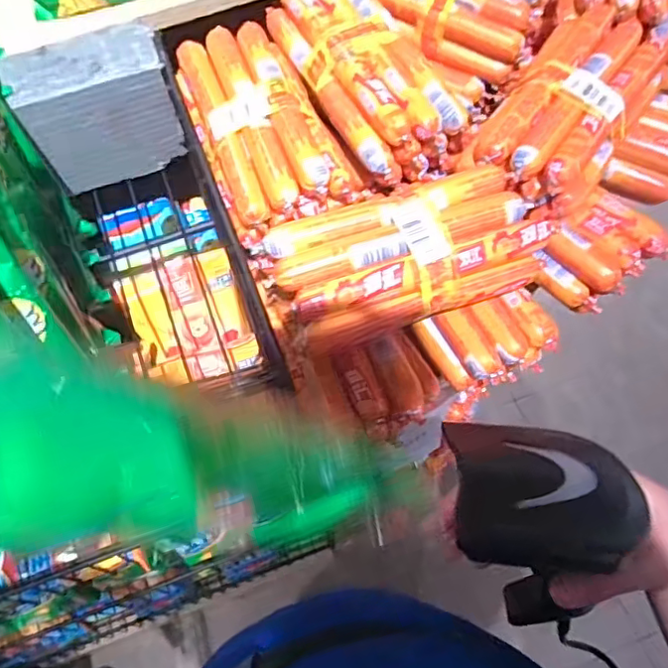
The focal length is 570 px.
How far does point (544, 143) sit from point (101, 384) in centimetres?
33.6

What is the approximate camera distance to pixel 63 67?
0.410m

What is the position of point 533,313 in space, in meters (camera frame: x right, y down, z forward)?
(0.131, -0.012, 0.377)

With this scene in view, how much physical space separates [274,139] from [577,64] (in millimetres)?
206

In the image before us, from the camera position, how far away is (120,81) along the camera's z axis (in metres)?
0.415

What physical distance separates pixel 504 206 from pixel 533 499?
0.561 feet

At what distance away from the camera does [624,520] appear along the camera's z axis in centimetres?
25.1

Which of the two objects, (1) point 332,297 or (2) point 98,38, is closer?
(1) point 332,297

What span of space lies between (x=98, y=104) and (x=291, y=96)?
0.150 m

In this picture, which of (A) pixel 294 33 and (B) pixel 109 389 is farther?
(A) pixel 294 33

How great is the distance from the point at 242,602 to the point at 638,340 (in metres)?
1.243

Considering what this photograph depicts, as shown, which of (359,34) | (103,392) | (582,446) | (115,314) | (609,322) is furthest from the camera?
(609,322)

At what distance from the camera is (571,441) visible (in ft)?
0.873

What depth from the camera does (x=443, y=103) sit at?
0.398 m

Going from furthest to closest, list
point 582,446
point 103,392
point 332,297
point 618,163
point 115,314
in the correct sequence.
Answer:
1. point 115,314
2. point 618,163
3. point 332,297
4. point 582,446
5. point 103,392

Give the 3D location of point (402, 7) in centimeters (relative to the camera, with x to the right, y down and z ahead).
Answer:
(5.2, -25.1, 45.9)

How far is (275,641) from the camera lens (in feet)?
1.255

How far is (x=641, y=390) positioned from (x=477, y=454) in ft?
5.235

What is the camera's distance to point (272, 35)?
43.2 centimetres

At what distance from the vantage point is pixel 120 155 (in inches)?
18.56

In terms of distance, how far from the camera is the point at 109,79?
41.3cm

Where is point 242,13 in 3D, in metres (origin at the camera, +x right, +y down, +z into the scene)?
(-0.069, -0.237, 0.438)
